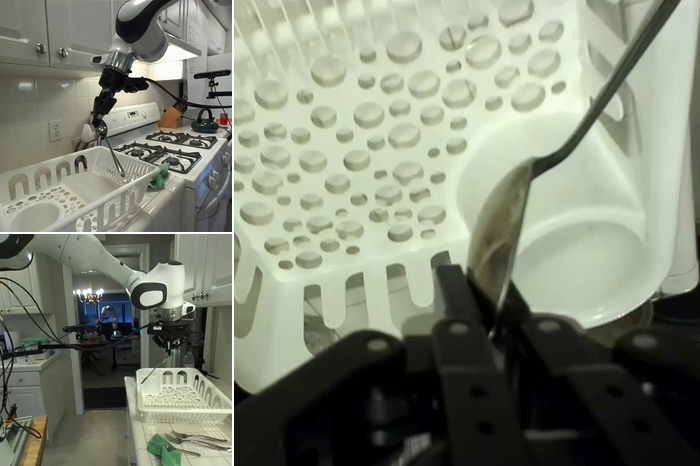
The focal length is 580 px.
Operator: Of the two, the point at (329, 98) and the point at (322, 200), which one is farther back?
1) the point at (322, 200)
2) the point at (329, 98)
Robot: 1) the point at (322, 200)
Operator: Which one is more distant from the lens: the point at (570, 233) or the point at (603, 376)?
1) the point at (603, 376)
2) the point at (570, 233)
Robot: 2) the point at (570, 233)
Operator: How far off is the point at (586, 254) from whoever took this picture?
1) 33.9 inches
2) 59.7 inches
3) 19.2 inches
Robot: 3) 19.2 inches
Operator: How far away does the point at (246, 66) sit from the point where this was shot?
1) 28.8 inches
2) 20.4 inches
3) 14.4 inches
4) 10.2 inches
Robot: 3) 14.4 inches
